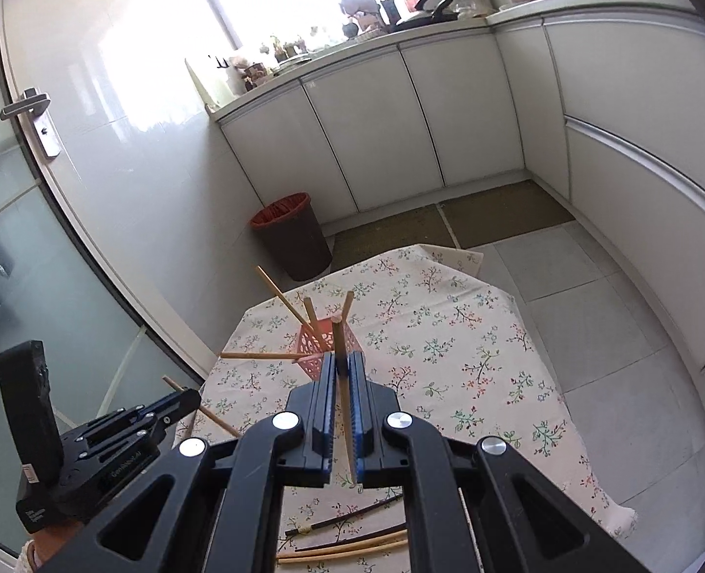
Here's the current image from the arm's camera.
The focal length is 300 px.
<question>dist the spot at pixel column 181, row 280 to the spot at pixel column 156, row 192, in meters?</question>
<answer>Best guess: 0.269 m.</answer>
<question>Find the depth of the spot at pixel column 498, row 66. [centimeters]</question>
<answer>It's about 85.1 cm away.</answer>
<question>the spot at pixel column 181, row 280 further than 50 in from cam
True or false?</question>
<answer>false</answer>
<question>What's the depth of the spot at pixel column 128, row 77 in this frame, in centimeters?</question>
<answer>57.2 cm, roughly.</answer>
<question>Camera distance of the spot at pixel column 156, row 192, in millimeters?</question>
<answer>About 702 mm.</answer>
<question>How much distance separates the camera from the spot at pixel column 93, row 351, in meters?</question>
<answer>Approximately 0.362 m.</answer>
